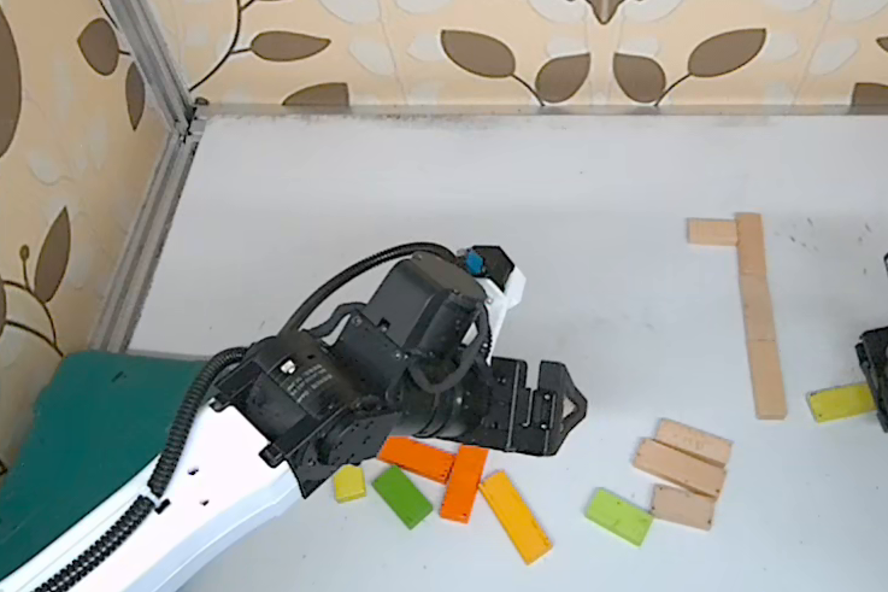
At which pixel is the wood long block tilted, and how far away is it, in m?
(752, 264), 1.063 m
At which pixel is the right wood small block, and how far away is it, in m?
(703, 233), 1.092 m
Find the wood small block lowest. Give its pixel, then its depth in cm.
(672, 504), 87.8 cm
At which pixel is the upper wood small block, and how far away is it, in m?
(700, 441), 0.914 m
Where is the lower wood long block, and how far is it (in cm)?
(670, 463), 90.4 cm
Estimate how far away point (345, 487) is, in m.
0.886
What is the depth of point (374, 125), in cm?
122.1
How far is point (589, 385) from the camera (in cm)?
98.9
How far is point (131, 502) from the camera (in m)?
0.458
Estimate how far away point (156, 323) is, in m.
1.038
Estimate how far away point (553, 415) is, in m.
0.631
